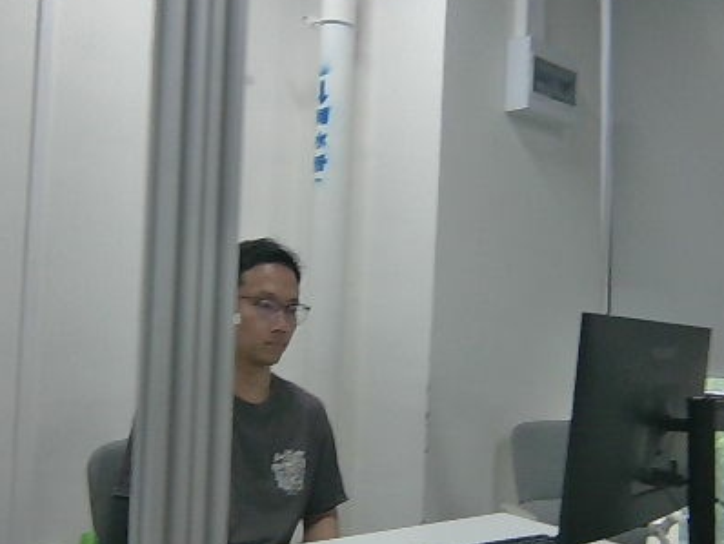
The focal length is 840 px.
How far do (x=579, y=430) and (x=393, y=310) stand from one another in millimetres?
1525

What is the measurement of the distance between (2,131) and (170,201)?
6.385 ft

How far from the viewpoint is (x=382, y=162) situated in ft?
8.778

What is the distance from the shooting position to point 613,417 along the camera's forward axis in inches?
45.71

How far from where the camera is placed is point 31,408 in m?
2.317

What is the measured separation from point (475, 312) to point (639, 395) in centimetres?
140.4

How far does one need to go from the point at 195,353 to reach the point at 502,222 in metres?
2.227

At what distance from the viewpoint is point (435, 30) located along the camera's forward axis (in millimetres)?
2563

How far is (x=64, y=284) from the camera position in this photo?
2.402 m

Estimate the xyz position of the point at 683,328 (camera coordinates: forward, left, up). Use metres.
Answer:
(1.356, -0.519, -0.091)

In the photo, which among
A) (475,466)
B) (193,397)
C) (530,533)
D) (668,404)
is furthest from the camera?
(475,466)

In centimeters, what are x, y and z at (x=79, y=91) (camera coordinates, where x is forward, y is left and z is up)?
(245.0, 81.1, 51.6)

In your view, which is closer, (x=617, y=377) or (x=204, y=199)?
(x=204, y=199)

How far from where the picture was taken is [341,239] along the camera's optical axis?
2.694m

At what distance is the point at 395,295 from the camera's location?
259.9cm

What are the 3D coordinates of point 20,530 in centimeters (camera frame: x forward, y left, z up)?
(229.9, 93.2, -70.6)

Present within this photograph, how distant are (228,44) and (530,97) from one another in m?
2.215

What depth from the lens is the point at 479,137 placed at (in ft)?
8.689

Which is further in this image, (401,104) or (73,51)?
(401,104)

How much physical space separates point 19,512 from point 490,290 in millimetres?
1519

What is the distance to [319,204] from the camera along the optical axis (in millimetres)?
2681

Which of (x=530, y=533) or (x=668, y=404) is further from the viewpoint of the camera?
(x=530, y=533)

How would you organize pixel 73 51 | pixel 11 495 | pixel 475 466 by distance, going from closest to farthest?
pixel 11 495, pixel 73 51, pixel 475 466
